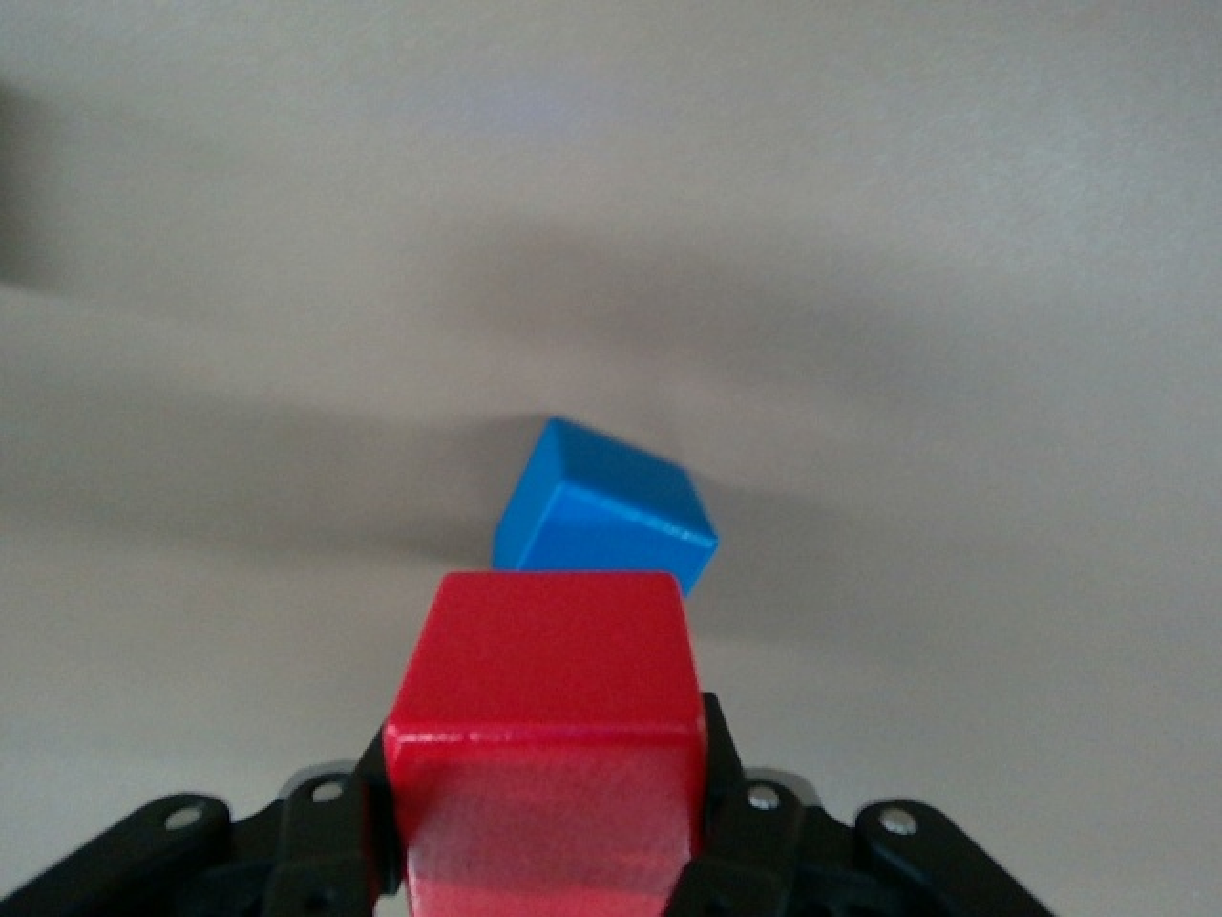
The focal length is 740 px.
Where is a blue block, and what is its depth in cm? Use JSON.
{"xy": [596, 505], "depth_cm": 19.6}
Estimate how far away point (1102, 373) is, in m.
0.25
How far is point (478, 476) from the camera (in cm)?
23.8
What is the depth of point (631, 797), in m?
0.12
